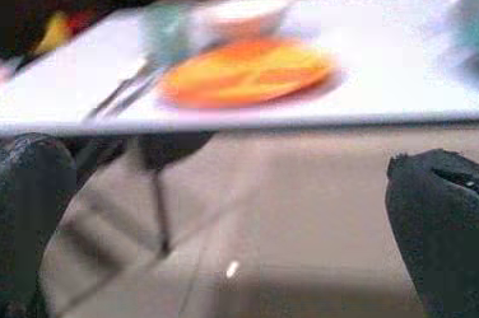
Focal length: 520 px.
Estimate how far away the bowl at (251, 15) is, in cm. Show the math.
True span ≈ 12.8 cm
Edges: (200, 21), (286, 11)
Span in pixels = √((286 - 200)² + (21 - 11)²) = 87 px
Depth = focal length · true span / span in pixels = 520 · 12.8 / 87 = 76.5 cm
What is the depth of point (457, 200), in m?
0.078
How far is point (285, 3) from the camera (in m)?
0.766
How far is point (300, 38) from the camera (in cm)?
80.3
